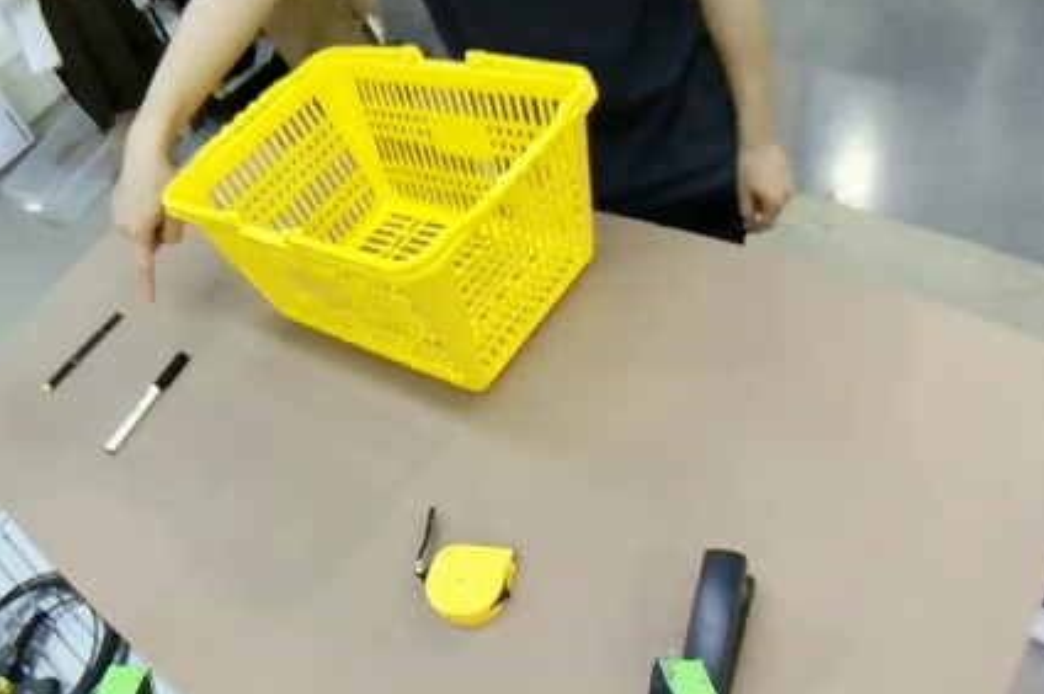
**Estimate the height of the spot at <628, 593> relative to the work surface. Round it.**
It's 0 centimetres up.

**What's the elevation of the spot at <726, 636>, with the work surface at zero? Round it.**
Its height is 5 centimetres.

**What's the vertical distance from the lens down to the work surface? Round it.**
The camera is at 56 centimetres.

